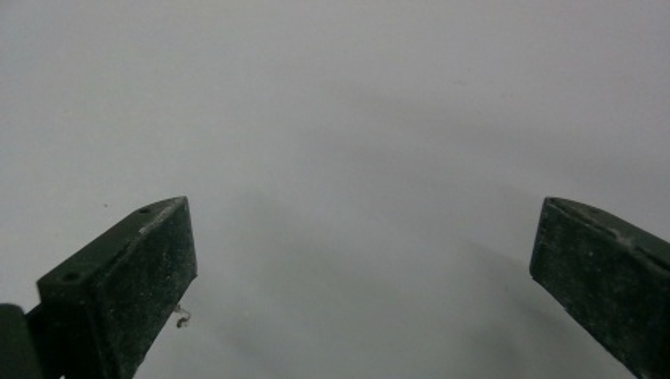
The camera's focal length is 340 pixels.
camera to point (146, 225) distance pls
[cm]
~7.3 cm
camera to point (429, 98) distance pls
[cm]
~14.1 cm
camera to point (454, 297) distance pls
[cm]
~10.4 cm
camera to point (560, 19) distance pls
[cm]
~15.5 cm
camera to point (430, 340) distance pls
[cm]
~9.9 cm
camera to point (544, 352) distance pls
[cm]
~9.5 cm
